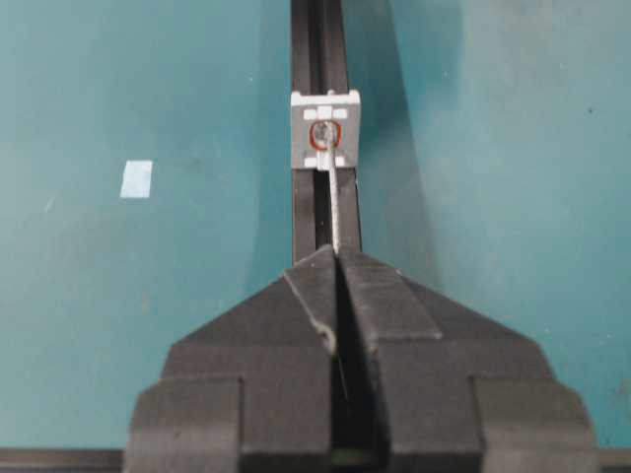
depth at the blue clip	No blue clip in view.
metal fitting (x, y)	(324,129)
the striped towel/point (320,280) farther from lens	Not in view.
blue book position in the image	Blue book not visible.
